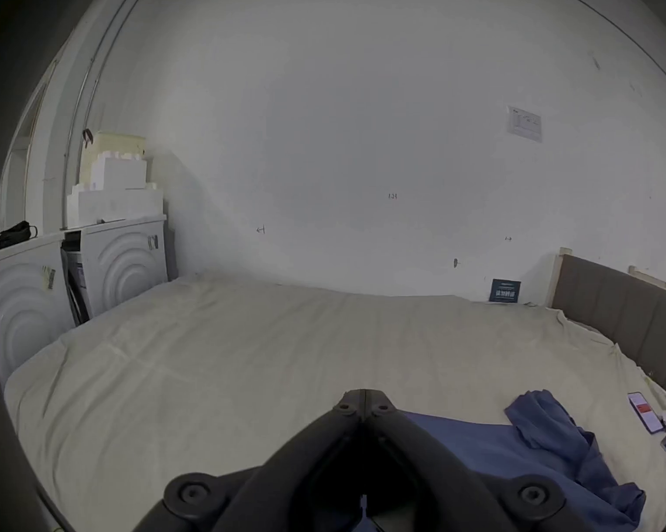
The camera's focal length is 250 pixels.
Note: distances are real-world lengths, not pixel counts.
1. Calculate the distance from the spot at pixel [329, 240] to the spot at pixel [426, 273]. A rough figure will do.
They're about 49 centimeters apart.
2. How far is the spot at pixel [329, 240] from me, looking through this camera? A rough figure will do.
Approximately 118 centimeters.
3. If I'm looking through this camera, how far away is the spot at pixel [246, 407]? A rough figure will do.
Estimated at 41 centimeters.
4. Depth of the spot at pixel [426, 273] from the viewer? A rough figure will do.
113 centimeters from the camera.
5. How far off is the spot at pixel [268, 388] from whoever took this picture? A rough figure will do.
The spot at pixel [268, 388] sits about 46 centimeters away.
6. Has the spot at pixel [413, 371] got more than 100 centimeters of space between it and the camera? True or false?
false
